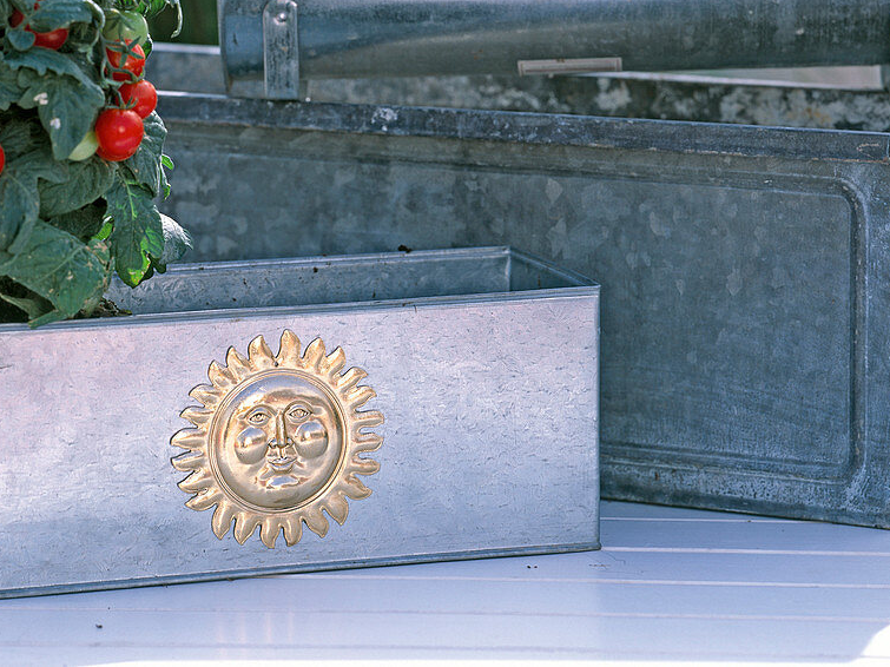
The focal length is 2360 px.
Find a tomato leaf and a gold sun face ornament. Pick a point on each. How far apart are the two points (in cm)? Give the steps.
Tomato leaf: at (53, 269), depth ≈ 115.8 cm
Gold sun face ornament: at (278, 440), depth ≈ 121.5 cm
Offset in the image plane ≈ 14.1 cm
Depth offset = 121.5 - 115.8 = 5.7 cm
Total distance = √(offset in the image plane² + depth offset²) = √(14.1² + 5.7²) = 15.2 cm
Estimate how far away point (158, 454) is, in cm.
119.9
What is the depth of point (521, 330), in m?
1.24
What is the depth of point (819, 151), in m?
1.26
